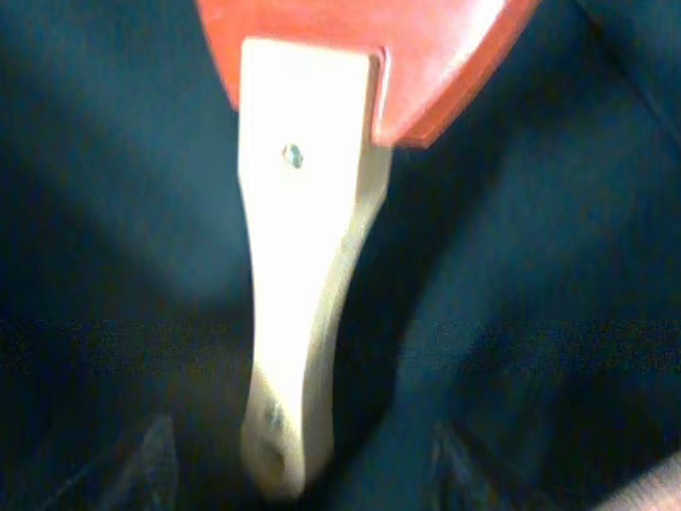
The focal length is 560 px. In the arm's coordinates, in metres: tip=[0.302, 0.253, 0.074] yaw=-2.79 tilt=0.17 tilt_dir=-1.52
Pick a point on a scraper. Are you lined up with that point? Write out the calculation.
Scraper: pixel (366, 24)
Where the gripper would land: (293, 335)
Offset right in the picture ≈ 0.014 m
Offset up in the picture ≈ 0.071 m
Picture right, in the arm's axes = (cos(yaw), sin(yaw)) = (cos(-2.79), sin(-2.79)) = (-0.939, -0.344)
Picture up, in the arm's axes = (-sin(yaw), cos(yaw)) = (0.344, -0.939)
Move = offset right · picture right + offset up · picture up = 0.014 · (-0.939, -0.344) + 0.071 · (0.344, -0.939) = (0.011, -0.071) m
New position = tip + move = (0.302, 0.253) + (0.011, -0.071) = (0.313, 0.182) m
Length of the move = √(0.011² + (-0.071)²) = 0.072 m
Lined up (within 0.02 m)? 0.072 ≥ 0.02, so no
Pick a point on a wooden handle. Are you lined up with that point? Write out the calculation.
Wooden handle: pixel (313, 166)
Where the gripper would land: (293, 335)
Offset right in the picture ≈ 0.004 m
Offset up in the picture ≈ 0.043 m
Picture right, in the arm's axes = (cos(yaw), sin(yaw)) = (cos(-2.79), sin(-2.79)) = (-0.939, -0.344)
Picture up, in the arm's axes = (-sin(yaw), cos(yaw)) = (0.344, -0.939)
Move = offset right · picture right + offset up · picture up = 0.004 · (-0.939, -0.344) + 0.043 · (0.344, -0.939) = (0.011, -0.042) m
New position = tip + move = (0.302, 0.253) + (0.011, -0.042) = (0.313, 0.211) m
Length of the move = √(0.011² + (-0.042)²) = 0.043 m
Lined up (within 0.02 m)? 0.043 ≥ 0.02, so no
